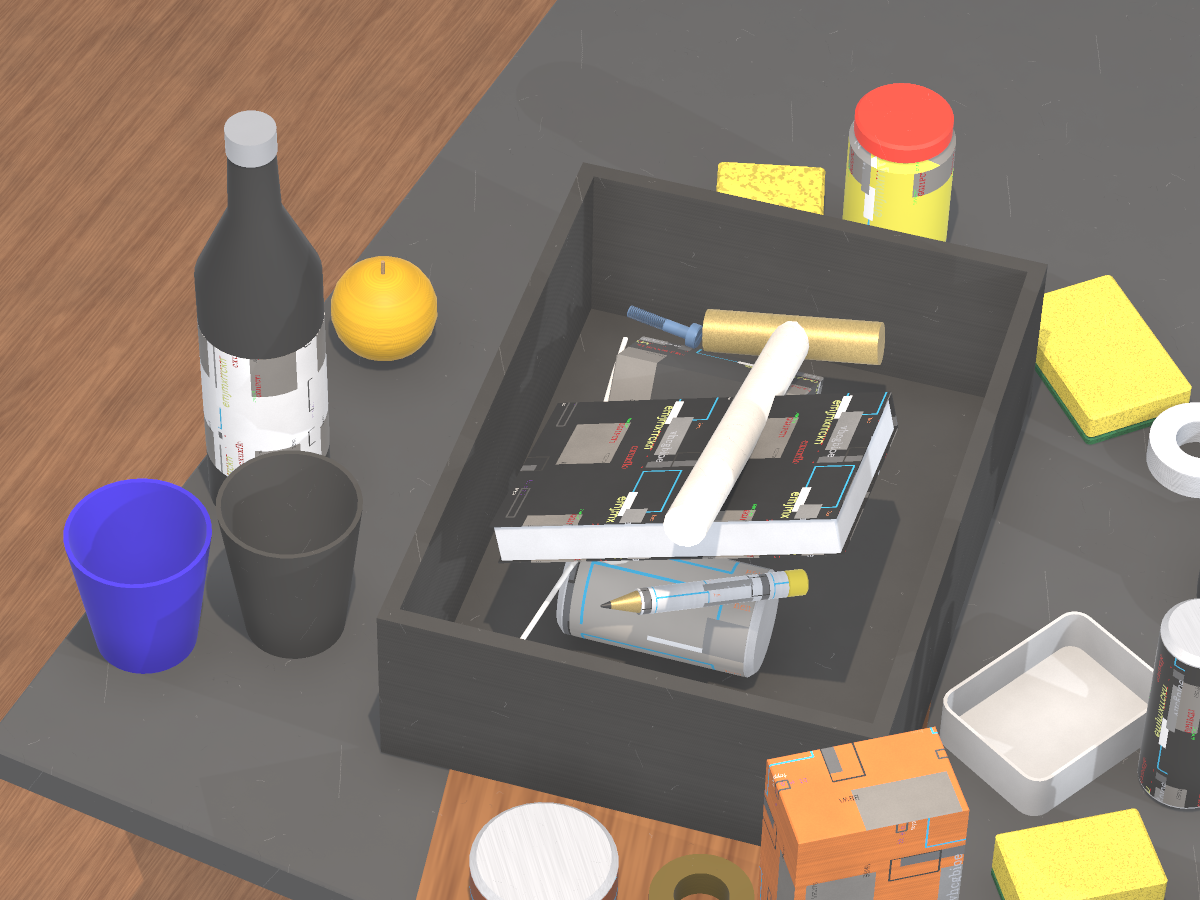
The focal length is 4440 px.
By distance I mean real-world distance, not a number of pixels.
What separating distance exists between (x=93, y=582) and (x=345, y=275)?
0.325 metres

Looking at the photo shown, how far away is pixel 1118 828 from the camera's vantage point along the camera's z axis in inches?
100.15

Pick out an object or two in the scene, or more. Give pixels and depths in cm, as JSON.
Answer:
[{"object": "book", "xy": [650, 451], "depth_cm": 261.3}, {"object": "can", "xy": [669, 632], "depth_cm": 262.6}]

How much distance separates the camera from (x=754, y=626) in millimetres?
2614

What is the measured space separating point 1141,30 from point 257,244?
77.2 cm

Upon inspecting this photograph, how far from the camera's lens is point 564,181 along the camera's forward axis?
2.961m

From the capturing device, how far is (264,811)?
8.494 feet

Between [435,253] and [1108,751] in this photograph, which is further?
[435,253]

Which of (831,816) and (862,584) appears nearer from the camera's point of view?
(831,816)

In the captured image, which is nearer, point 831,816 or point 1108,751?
point 831,816

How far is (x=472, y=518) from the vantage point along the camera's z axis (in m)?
2.669

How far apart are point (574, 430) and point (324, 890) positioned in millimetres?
317

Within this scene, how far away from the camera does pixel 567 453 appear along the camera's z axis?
8.631ft

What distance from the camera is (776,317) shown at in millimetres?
2744

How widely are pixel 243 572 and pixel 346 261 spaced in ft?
4.550

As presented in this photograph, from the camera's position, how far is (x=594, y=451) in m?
2.627

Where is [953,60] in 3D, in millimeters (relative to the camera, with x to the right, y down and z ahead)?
(243, -267, 3050)

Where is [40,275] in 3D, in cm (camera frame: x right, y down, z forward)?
(-49.9, -15.6, 396.1)
